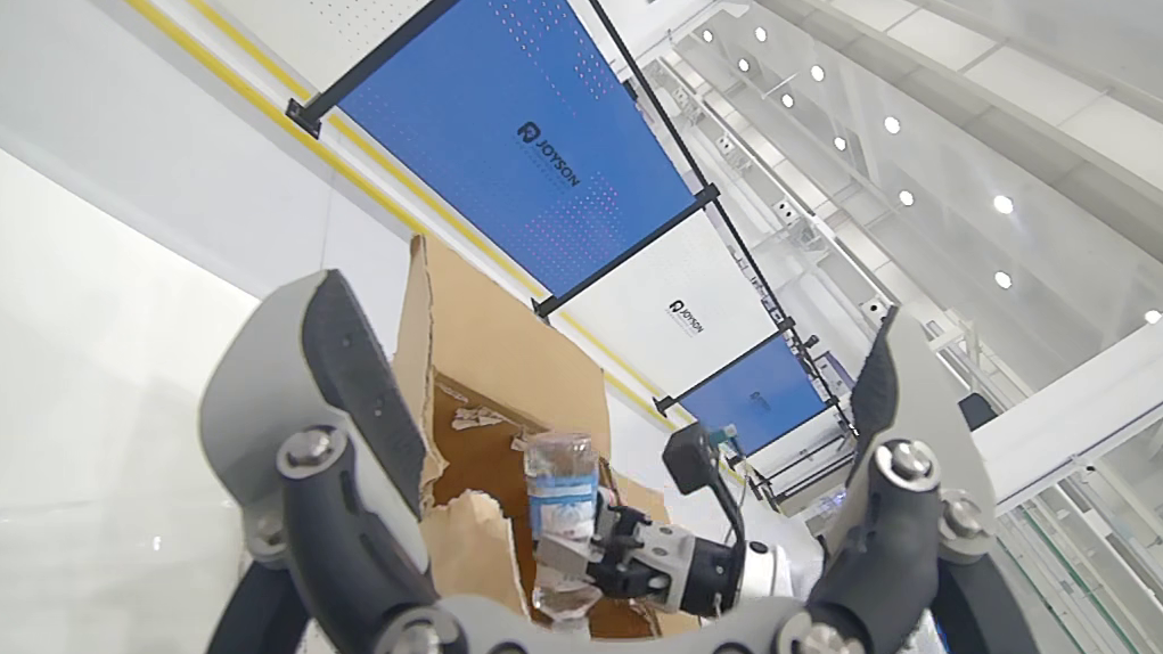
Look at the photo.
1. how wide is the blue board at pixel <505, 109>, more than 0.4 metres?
yes
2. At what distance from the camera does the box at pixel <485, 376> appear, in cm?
49.5 centimetres
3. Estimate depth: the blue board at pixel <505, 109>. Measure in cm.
223.1 centimetres
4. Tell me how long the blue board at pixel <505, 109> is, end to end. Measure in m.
1.392 metres
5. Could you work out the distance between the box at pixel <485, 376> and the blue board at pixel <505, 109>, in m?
1.949 metres
